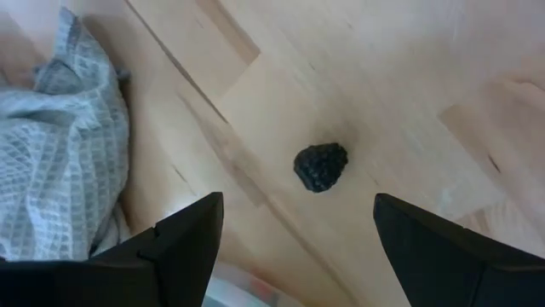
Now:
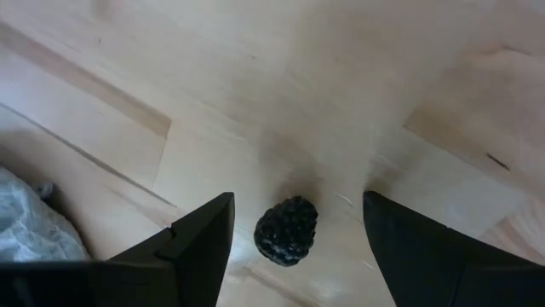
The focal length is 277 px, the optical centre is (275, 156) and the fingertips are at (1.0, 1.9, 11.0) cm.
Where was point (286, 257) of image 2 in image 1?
[316, 182]
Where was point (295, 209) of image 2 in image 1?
[333, 151]
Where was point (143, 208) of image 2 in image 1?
[198, 117]
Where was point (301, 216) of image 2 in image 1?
[336, 157]
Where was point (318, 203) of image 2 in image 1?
[350, 154]
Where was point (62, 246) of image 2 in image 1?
[115, 125]
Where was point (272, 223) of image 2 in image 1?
[311, 156]
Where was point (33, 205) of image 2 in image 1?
[112, 81]
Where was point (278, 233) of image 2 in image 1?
[316, 162]
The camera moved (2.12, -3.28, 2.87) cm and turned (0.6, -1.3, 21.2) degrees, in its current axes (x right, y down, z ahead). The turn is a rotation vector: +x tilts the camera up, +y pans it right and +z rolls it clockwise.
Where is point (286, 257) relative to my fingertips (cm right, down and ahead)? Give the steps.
Match in image 1: (316, 182)
Lens distortion: small
Corrected for the turn = (316, 182) rotated by (-0.6, 1.3, -21.2) degrees = (330, 167)
Disparity in y = 167 - 257 = -90 px
Pixels from centre = 167 - 156 = 11 px
Depth = (focal length × move down - pixels from centre × move ahead) / disparity = (277 × (-3.28) - 11 × 2.87) / (-90) = (-908.56 - 31.57) / (-90) = -940.13 / (-90) = 10.4 cm
Right of the camera = (x - centre x) × depth / focal length = (286 - 275) × 10.4 / 277 = 0.4 cm
Down from the camera = (y - centre y) × depth / focal length = (257 - 156) × 10.4 / 277 = 3.8 cm
Offset = (right, down, depth) - fingertips = (0.4, 3.8, 10.4) - (1.0, 1.9, 11.0) = (-0.6, 1.9, -0.6) cm
Is that point where the fingertips would close? maybe
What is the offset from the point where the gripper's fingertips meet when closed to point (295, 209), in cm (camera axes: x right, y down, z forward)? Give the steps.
Match in image 1: (333, 151)
Lens distortion: small
Corrected for the turn = (333, 151) rotated by (-0.6, 1.3, -21.2) degrees = (334, 132)
Disparity in y = 132 - 209 = -77 px
Pixels from centre = 132 - 156 = -24 px
Depth = (focal length × move down - pixels from centre × move ahead) / disparity = (277 × (-3.28) - (-24) × 2.87) / (-77) = (-908.56 - (-68.88)) / (-77) = -839.68 / (-77) = 10.9 cm
Right of the camera = (x - centre x) × depth / focal length = (295 - 275) × 10.9 / 277 = 0.8 cm
Down from the camera = (y - centre y) × depth / focal length = (209 - 156) × 10.9 / 277 = 2.1 cm
Offset = (right, down, depth) - fingertips = (0.8, 2.1, 10.9) - (1.0, 1.9, 11.0) = (-0.2, 0.2, -0.1) cm
Is that point where the fingertips would close? yes
